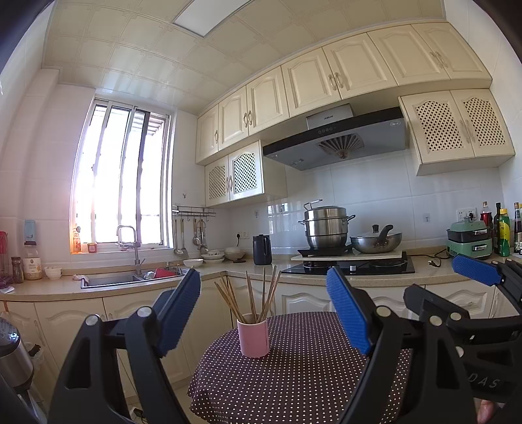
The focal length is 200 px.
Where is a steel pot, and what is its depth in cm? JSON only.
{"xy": [326, 228], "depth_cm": 113.3}
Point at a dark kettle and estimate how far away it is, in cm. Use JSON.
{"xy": [261, 249], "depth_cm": 148.4}
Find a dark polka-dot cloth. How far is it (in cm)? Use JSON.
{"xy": [303, 382], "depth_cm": 31.9}
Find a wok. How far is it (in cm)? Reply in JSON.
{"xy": [375, 241], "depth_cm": 89.4}
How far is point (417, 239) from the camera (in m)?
1.04
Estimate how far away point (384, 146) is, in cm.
108.1
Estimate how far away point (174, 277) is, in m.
1.13
